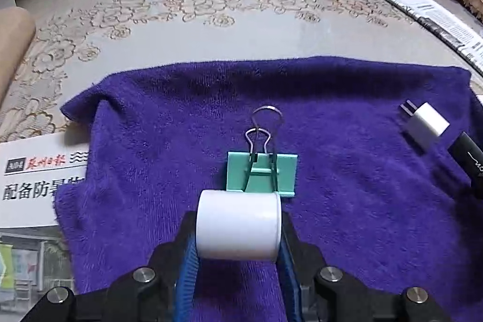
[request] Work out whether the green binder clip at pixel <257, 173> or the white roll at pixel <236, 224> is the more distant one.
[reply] The green binder clip.
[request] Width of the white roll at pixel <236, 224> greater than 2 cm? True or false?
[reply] True.
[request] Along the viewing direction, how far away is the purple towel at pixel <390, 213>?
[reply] About 170 mm.
